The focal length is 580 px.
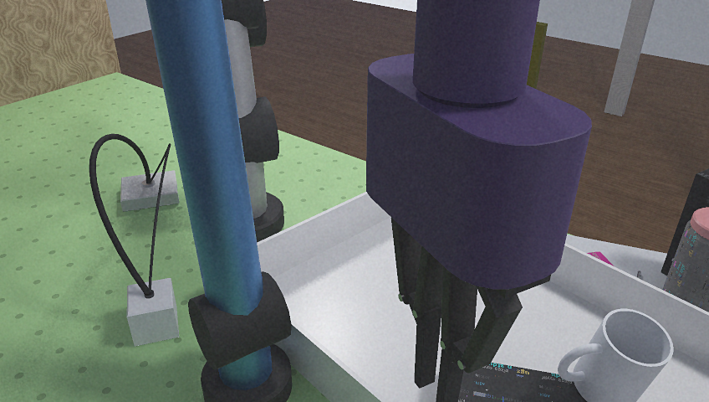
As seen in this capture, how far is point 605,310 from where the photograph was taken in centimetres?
83.2

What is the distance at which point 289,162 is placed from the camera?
1217 millimetres

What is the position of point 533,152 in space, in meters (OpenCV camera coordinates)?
(0.061, -0.016, 0.197)

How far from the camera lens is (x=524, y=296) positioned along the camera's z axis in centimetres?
85.9

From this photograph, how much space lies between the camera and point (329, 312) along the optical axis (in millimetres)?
825

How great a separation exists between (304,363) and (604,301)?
17.19 inches

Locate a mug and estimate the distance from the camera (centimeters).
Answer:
(614, 368), 60.1 centimeters

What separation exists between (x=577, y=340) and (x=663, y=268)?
234 mm

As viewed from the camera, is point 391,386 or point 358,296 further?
point 358,296

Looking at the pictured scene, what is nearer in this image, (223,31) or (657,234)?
(223,31)

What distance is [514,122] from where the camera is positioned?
21.1 cm

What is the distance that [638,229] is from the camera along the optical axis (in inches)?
102.01

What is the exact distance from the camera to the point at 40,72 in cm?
151.4

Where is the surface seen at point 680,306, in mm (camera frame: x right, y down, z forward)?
(418, 135, 745)

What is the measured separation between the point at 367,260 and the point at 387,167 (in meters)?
0.674

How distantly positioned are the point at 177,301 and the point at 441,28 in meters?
0.730

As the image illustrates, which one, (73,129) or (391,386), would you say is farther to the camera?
(73,129)

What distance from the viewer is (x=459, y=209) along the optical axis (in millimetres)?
219
